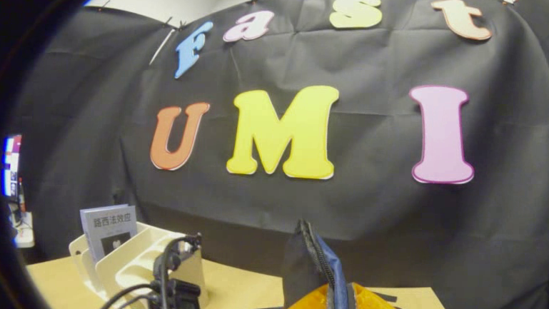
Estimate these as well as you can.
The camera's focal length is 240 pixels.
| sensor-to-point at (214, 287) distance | 22.0in. |
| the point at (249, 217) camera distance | 26.5in. |
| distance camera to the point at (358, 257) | 20.9in. |
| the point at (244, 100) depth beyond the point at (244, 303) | 11.9in. |
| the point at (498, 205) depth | 14.7in. |
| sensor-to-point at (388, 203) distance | 20.0in. |
